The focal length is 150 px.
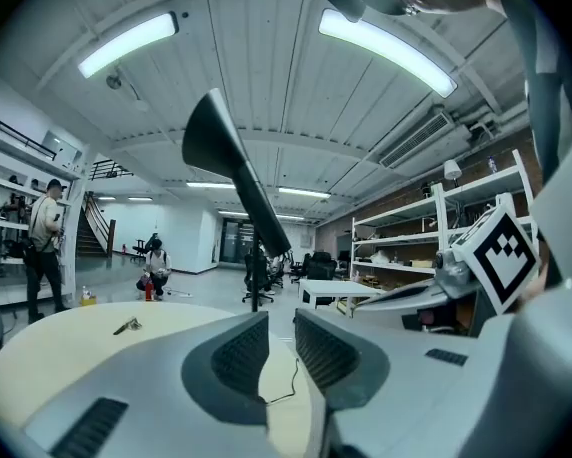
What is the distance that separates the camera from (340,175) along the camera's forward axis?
335.5 centimetres

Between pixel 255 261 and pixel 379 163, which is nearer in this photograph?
pixel 255 261

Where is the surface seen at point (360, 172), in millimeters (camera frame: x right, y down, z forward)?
(1653, -1265, 3089)

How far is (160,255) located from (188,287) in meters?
1.327

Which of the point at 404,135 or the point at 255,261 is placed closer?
the point at 255,261

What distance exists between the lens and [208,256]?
16.843 ft

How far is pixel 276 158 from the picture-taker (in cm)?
289.9

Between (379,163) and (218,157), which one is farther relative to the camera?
(379,163)

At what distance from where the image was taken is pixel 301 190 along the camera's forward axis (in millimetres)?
3462

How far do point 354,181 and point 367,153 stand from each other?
1.196 meters

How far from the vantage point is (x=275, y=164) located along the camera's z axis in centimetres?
313.7

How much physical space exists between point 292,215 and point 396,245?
10.284 ft

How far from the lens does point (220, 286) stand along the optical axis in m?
3.772

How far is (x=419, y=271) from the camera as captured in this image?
1557 mm

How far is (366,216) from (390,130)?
97.08 inches

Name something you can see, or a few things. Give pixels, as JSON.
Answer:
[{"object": "small metal item like keys", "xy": [129, 324]}]

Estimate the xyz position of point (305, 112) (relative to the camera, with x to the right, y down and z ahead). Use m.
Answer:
(0.269, -1.571, 1.758)

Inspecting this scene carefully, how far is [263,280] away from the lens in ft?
9.670
